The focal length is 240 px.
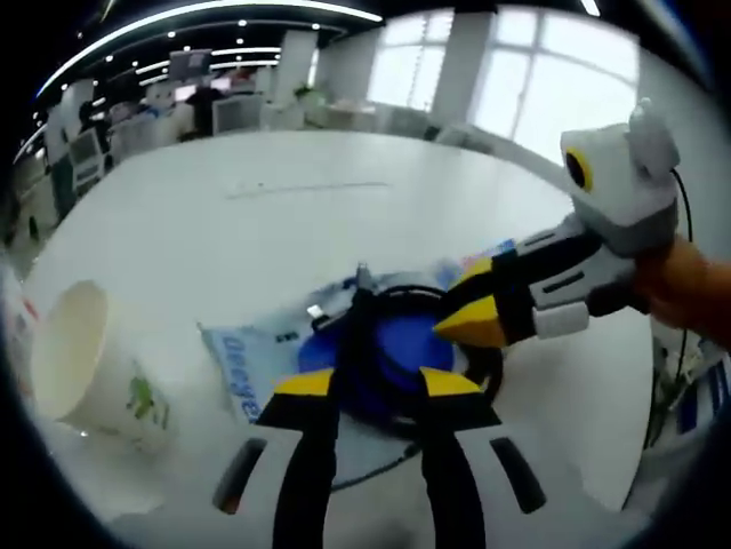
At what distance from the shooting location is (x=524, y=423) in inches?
4.74

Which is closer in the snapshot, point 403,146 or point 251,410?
point 251,410

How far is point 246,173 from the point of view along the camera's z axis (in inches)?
14.61

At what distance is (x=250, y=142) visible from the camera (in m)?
0.58

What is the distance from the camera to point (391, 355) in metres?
0.14

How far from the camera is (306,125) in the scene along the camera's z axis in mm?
3189

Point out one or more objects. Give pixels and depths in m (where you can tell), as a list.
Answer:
- big white table [286, 229]: 0.250 m
- pale blue wipes pack [254, 364]: 0.117 m
- paper cup [86, 373]
- blue disc [401, 343]: 0.146 m

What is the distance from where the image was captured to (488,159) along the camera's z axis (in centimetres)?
118.9

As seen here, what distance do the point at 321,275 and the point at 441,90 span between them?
3282 mm

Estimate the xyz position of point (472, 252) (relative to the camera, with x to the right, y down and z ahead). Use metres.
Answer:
(0.122, -0.020, 0.285)

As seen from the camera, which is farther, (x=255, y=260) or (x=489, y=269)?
(x=255, y=260)

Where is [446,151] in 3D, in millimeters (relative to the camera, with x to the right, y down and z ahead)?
(324, -530, 978)

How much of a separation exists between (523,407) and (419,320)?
0.11 meters

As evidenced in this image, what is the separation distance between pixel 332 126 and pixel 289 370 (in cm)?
341.9

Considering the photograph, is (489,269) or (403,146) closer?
(489,269)

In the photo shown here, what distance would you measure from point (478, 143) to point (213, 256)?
9.258 ft

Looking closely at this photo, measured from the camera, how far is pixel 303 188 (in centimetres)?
34.5

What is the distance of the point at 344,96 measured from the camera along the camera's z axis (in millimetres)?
4136
